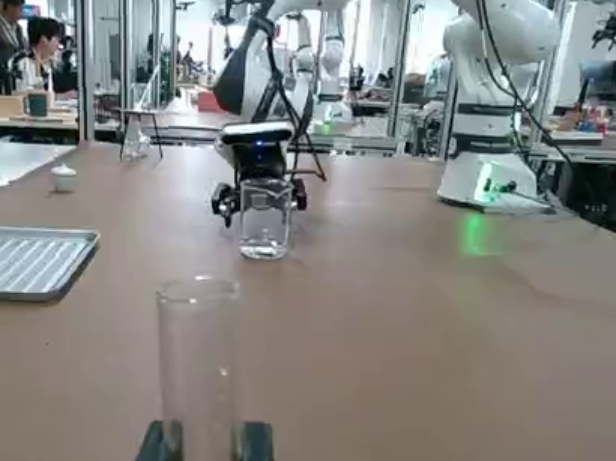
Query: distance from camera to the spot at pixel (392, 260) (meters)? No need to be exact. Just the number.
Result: 0.85
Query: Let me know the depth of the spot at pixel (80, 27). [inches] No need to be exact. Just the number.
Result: 75
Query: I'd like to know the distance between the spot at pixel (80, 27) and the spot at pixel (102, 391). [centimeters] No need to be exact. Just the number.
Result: 178
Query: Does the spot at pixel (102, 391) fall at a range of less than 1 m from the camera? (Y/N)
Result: Y
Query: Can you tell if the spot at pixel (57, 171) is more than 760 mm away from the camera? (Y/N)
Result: Y
